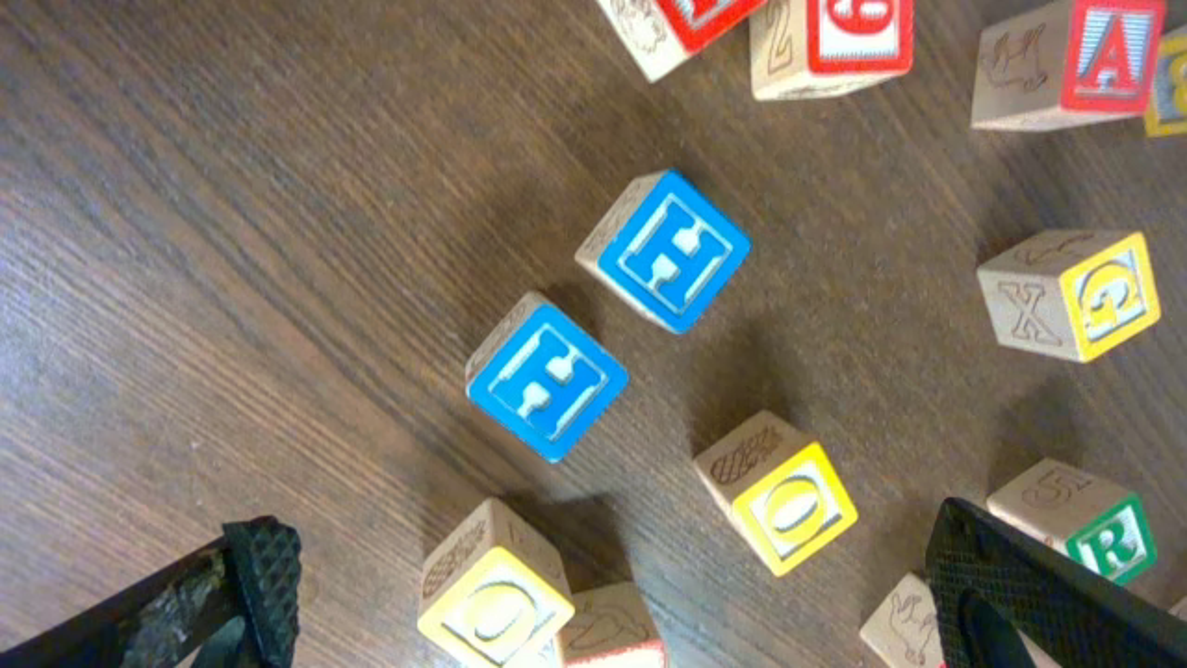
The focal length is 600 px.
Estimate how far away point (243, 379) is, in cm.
16.3
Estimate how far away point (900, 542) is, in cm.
21.7
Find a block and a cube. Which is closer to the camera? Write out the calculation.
Block: pixel (664, 249), depth ~ 14.9 cm
Cube: pixel (1069, 290), depth ~ 17.5 cm
Depths: 14.9 < 17.5
Closer to the camera: block
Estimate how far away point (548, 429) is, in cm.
15.1
